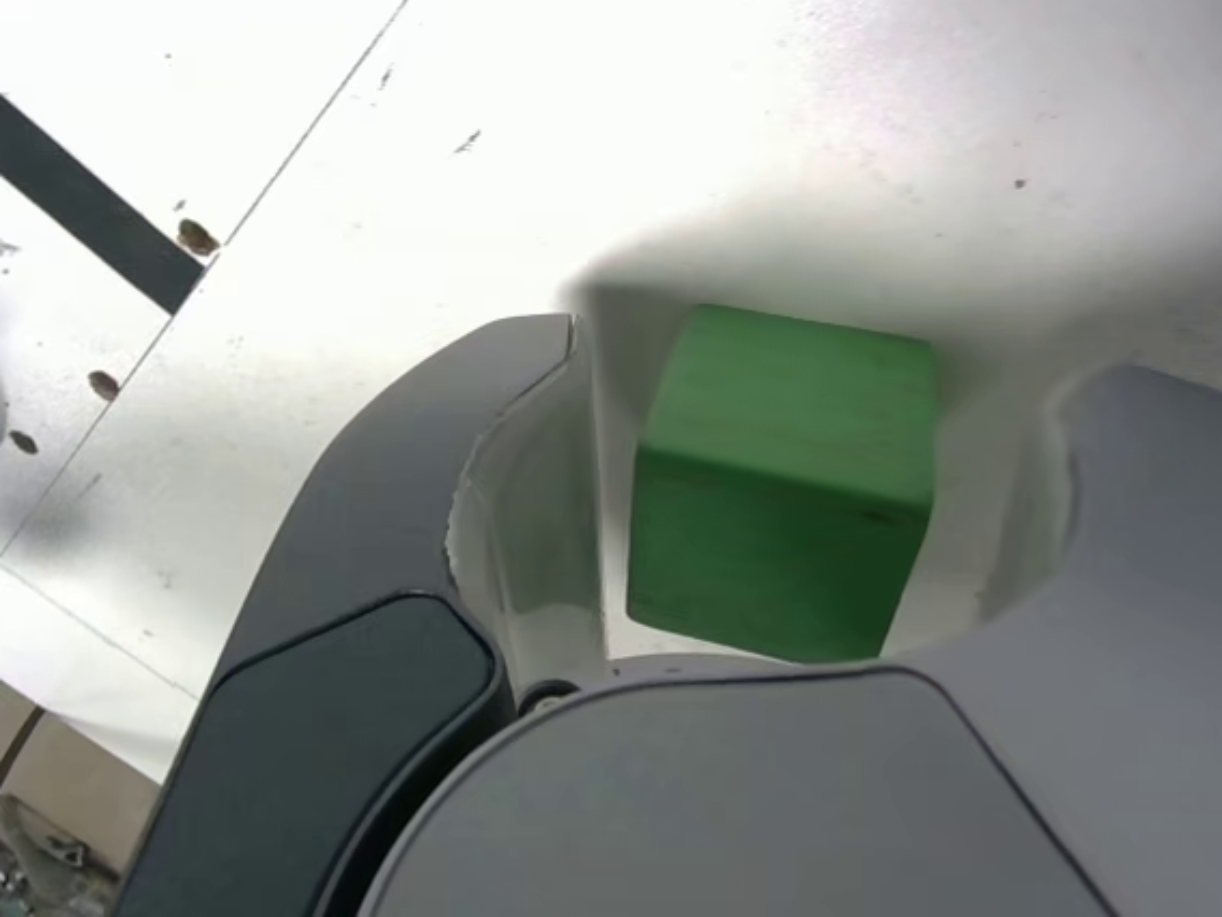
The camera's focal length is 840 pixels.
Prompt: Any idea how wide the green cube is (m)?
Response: 0.038

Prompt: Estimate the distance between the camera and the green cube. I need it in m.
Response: 0.110

